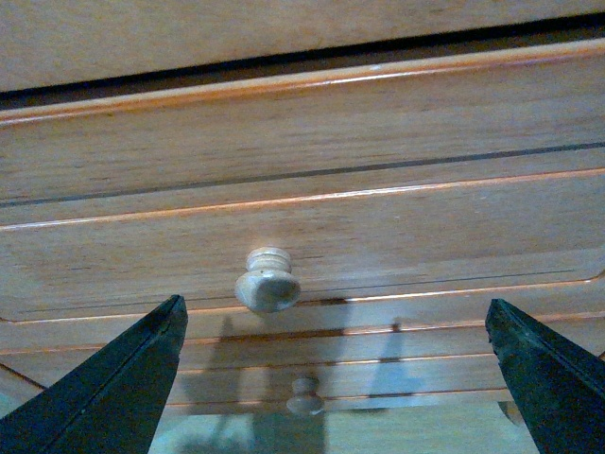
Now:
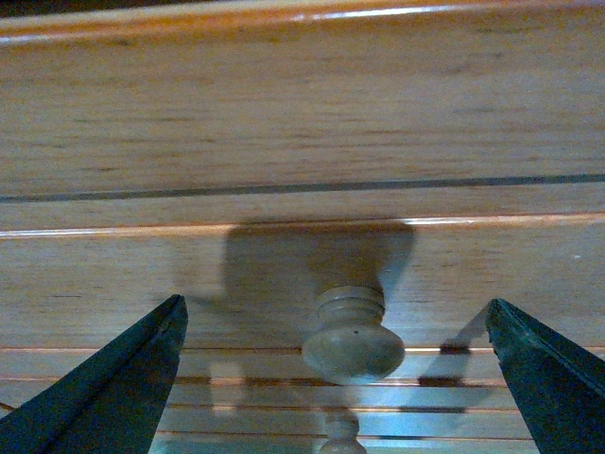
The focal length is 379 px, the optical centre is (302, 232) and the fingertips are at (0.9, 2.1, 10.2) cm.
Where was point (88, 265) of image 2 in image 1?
[95, 242]
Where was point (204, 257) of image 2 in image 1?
[168, 232]
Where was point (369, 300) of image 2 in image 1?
[277, 255]
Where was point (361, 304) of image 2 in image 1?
[271, 258]
